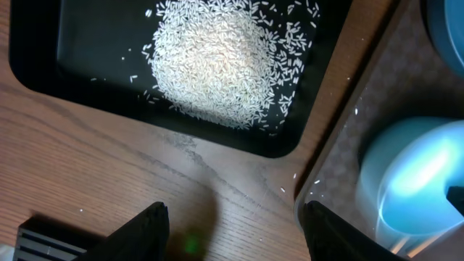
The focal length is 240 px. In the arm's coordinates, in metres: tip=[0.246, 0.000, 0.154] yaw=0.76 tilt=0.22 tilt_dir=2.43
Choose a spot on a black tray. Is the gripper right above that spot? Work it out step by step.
Black tray: pixel (73, 35)
Spot straight below the gripper: (236, 127)
Gap right in the image ≈ -0.168 m
Gap up in the image ≈ 0.092 m
Image right, in the arm's axes = (cos(yaw), sin(yaw)) = (cos(0.76), sin(0.76)) = (0.725, 0.689)
Image up, in the arm's axes = (-sin(yaw), cos(yaw)) = (-0.689, 0.725)
Move = gap right * image right + gap up * image up = -0.168 * (0.725, 0.689) + 0.092 * (-0.689, 0.725) = (-0.185, -0.049) m
New position = tip + move = (0.246, 0.000) + (-0.185, -0.049) = (0.061, -0.049) m
Distance to move = sqrt((-0.185)^2 + (-0.049)^2) = 0.191 m
Lined up (within 0.02 m)? 0.191 >= 0.02, so no
